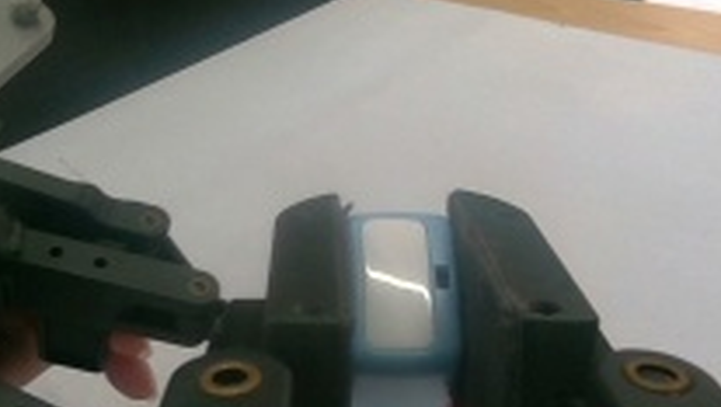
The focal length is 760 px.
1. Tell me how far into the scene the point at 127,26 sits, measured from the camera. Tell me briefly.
Roughly 47.4 inches from the viewpoint.
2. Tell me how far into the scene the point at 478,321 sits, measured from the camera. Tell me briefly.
Roughly 3.3 inches from the viewpoint.
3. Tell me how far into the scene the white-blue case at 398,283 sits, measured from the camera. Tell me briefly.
Roughly 3.6 inches from the viewpoint.
